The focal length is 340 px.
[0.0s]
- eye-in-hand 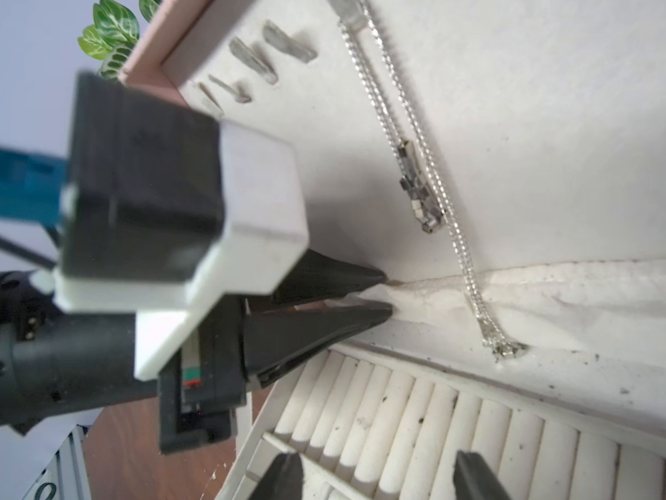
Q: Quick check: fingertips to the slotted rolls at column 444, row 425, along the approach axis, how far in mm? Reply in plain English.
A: About 75 mm along the axis.
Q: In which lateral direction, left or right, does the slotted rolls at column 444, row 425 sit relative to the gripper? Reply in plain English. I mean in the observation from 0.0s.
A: Right.
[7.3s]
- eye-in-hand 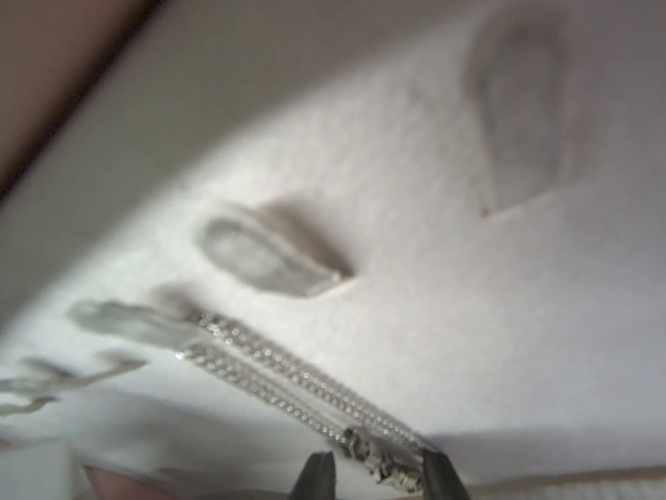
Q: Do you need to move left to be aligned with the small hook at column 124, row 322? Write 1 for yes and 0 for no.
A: 1
